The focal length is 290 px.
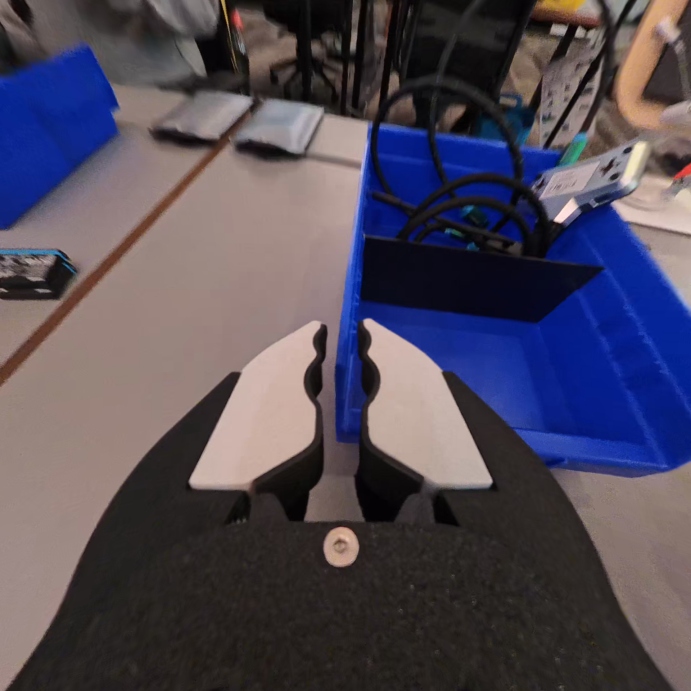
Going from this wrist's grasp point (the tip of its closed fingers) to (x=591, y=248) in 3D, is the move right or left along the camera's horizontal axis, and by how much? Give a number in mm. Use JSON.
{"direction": "right", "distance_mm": 211}

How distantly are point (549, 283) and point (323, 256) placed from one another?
223mm

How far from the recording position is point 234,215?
0.363 m

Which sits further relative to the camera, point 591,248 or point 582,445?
point 591,248

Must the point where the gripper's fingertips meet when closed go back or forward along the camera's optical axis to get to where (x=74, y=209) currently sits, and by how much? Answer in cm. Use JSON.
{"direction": "forward", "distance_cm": 21.8}

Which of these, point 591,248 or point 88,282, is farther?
point 88,282

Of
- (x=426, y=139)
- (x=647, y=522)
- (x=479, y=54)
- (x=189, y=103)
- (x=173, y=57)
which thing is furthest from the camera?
(x=479, y=54)

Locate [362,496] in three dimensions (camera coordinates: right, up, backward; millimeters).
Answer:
(12, -103, -199)

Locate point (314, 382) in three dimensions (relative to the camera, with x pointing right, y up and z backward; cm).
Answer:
(-1.1, -1.2, -9.8)

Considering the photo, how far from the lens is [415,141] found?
29.3 centimetres

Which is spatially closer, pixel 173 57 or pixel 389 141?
pixel 389 141

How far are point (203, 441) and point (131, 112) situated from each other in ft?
2.379

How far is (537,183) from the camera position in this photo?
293mm

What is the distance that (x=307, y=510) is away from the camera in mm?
192

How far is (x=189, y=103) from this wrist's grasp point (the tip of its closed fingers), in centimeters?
64.6

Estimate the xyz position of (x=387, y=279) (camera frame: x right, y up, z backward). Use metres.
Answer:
(0.039, 0.061, -0.265)

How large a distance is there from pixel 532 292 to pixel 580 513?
0.575ft

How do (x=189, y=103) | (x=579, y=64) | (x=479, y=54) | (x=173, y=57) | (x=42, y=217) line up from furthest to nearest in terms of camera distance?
(x=579, y=64), (x=479, y=54), (x=173, y=57), (x=189, y=103), (x=42, y=217)

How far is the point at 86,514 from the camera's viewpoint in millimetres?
181

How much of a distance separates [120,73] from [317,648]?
1.024m

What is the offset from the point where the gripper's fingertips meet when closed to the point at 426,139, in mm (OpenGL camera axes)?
(82, 196, -147)

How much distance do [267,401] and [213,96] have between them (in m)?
0.723

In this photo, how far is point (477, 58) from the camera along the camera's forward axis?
1304mm

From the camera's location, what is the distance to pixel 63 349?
0.243 metres

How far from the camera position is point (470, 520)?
0.184 ft

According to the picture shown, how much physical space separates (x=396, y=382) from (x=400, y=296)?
20.5 centimetres

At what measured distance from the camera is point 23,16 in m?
0.577
